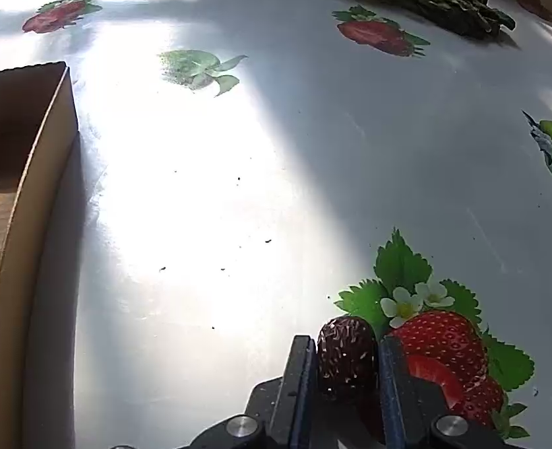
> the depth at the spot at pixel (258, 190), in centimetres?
17.0 cm
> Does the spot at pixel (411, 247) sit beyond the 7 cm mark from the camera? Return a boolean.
true
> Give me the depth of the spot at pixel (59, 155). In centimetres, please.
15.9 cm
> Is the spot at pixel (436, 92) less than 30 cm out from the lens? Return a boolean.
true
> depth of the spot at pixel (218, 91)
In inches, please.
8.3 in
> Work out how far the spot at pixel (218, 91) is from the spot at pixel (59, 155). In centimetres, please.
9.2 cm
